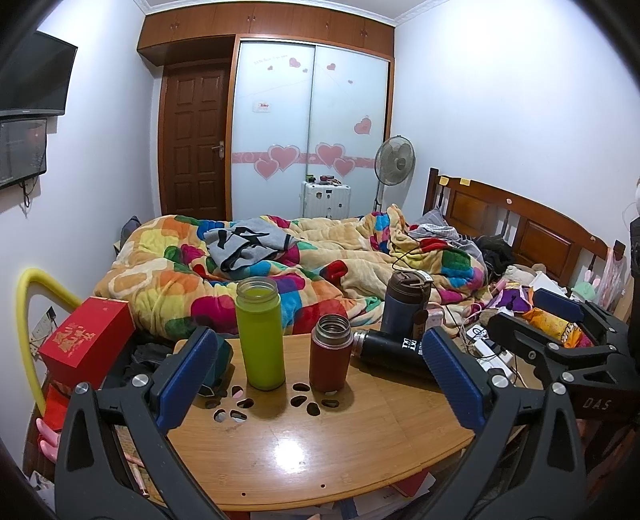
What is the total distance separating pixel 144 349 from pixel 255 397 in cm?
42.5

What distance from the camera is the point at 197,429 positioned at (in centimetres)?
25.9

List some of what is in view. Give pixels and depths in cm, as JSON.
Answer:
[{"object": "round wooden table", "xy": [320, 452], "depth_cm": 25.6}, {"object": "short rust-red steel-necked cup", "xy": [330, 352], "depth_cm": 31.7}, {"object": "tall lime-green lidless flask", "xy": [260, 332], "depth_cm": 30.2}]

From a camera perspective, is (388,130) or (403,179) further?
(388,130)

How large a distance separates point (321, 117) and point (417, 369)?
2.237 meters

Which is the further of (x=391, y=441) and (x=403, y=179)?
(x=403, y=179)

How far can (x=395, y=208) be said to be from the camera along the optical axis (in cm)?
116.6

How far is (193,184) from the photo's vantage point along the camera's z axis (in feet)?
8.067

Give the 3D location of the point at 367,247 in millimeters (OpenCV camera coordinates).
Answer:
(222, -54, 1157)

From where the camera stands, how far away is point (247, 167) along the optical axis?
2066 mm

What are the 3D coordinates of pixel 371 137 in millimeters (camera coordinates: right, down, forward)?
(510, -1213, 2205)

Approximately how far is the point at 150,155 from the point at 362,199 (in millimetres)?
2453

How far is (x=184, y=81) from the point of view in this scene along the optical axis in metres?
1.915

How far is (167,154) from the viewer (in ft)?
7.289

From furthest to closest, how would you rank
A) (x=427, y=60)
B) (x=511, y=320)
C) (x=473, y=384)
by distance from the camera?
(x=427, y=60) → (x=511, y=320) → (x=473, y=384)

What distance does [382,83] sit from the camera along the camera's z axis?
1981 millimetres

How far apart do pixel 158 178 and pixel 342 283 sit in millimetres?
2646

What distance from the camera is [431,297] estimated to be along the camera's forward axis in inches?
32.58
